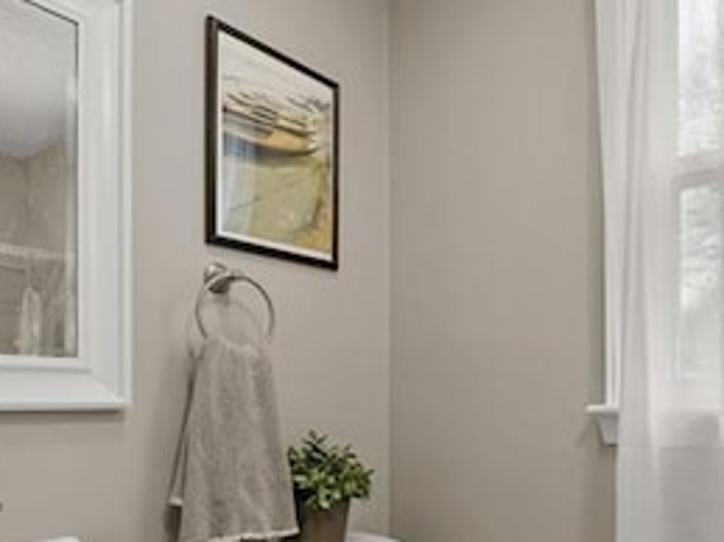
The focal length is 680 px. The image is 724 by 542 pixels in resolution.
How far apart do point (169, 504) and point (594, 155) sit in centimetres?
111

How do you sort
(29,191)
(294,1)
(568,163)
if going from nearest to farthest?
1. (29,191)
2. (568,163)
3. (294,1)

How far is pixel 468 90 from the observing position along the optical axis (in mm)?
1728

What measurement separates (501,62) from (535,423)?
0.84 metres

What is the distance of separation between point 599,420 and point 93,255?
0.99 meters

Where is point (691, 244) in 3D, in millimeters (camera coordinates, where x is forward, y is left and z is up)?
(1180, -603, 45)

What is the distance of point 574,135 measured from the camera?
1.49 metres

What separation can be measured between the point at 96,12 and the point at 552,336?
1.04 m

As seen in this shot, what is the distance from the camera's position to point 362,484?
4.69 feet

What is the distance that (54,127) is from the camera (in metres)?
1.30

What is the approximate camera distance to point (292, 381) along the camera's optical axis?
62.0 inches

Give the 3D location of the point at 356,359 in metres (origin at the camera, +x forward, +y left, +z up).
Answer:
(1.73, 0.00, -0.23)

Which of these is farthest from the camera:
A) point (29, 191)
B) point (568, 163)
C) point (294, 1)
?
point (294, 1)

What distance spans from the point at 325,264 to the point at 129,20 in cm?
60

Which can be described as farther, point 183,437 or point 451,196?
point 451,196

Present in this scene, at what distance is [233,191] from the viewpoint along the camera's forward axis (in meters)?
1.54

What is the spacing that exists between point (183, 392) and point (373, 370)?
20.8 inches

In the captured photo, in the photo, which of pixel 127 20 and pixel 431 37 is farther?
pixel 431 37

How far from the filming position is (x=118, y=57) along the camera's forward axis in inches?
54.6

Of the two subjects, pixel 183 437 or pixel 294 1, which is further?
pixel 294 1

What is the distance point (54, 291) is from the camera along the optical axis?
1250 mm

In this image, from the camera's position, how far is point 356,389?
1.71 m

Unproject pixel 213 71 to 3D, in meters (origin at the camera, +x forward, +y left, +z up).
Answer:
(1.54, 0.27, 0.38)
